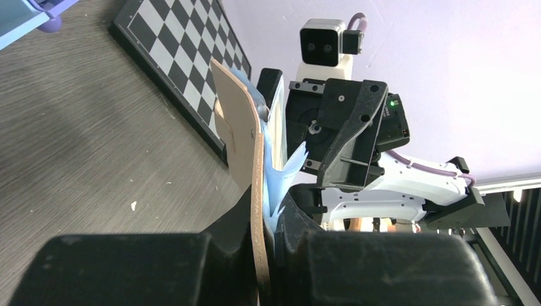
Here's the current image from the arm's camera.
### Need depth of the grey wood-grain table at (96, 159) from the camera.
Maybe 261 millimetres.

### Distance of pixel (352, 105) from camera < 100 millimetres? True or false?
false

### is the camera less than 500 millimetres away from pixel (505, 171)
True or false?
false

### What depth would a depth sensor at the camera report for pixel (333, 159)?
It's 205 millimetres away.

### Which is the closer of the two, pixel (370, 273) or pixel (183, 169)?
Pixel (370, 273), it seems.

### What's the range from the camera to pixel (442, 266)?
I'd estimate 31 millimetres.

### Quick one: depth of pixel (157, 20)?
358 millimetres, roughly.

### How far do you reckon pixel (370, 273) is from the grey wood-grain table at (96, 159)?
Roughly 291 millimetres in a straight line.

